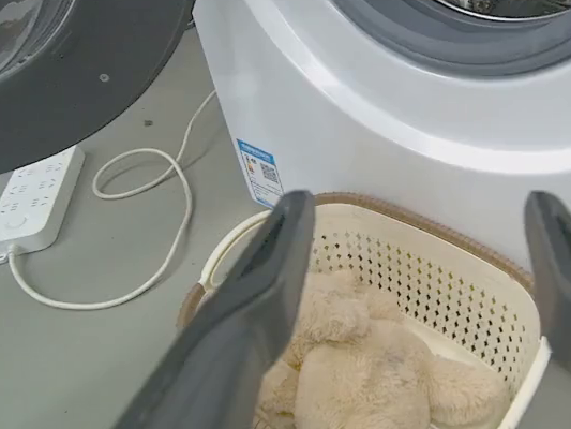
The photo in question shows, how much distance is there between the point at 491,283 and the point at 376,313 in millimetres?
119

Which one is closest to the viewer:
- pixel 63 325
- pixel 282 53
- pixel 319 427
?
pixel 319 427

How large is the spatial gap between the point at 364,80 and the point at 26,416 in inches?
20.26

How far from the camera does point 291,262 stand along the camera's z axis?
0.098 metres

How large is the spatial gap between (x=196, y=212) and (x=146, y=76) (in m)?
0.345

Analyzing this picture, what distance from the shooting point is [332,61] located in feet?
1.663

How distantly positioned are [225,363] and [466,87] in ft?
1.254

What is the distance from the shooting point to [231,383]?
0.079 meters

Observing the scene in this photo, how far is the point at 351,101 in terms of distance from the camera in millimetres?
509

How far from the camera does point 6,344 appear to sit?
73.6 cm

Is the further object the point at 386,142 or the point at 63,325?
the point at 63,325

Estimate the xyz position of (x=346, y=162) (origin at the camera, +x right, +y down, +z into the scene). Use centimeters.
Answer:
(6.4, -5.5, 55.8)

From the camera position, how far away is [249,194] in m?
0.852

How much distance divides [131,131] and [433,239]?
28.60 inches

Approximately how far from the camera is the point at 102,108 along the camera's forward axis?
1.756 feet

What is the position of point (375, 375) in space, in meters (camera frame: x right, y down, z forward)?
(0.077, 0.139, 0.459)

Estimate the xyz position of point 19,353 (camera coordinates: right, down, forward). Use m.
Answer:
(-0.311, 0.164, 0.720)

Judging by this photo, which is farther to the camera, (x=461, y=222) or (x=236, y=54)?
(x=236, y=54)

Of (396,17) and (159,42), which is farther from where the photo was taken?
(159,42)

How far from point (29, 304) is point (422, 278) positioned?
52.6cm

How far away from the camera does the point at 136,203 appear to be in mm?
896

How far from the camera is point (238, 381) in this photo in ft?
0.263

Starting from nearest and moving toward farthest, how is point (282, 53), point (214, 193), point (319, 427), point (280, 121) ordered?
point (319, 427) → point (282, 53) → point (280, 121) → point (214, 193)
